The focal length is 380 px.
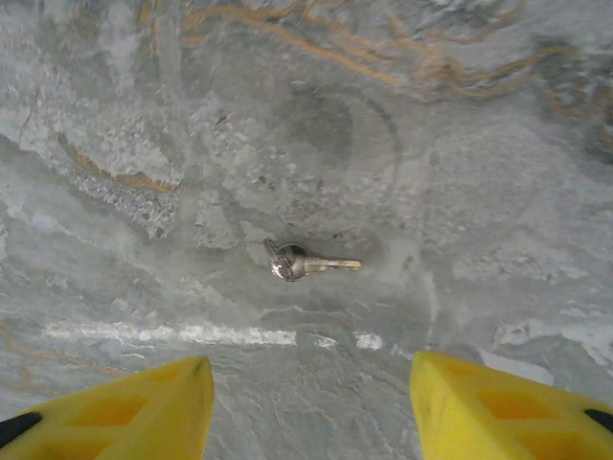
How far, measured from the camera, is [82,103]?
0.115 m

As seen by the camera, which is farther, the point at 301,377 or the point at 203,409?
the point at 301,377

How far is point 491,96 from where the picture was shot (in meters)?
0.116

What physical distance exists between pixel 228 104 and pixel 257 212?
3.5 cm

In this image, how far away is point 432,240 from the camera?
127 millimetres

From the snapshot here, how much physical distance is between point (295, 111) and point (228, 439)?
12.5cm

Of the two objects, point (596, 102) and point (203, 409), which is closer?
point (203, 409)

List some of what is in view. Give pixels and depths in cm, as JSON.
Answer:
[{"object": "table", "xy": [479, 144], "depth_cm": 11.9}, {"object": "key", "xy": [309, 263], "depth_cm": 12.8}]

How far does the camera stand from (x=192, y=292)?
0.130m

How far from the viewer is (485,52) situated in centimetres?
11.3

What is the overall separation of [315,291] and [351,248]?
2.0 cm

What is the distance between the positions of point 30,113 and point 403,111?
0.116 meters

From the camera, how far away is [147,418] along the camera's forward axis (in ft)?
0.208

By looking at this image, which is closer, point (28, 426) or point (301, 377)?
point (28, 426)

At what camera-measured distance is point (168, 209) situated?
12.3cm

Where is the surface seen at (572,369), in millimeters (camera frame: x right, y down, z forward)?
(100, 52, 139)

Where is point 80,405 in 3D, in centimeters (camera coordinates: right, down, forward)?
(-4.1, 3.2, 6.8)

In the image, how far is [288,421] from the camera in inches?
5.63
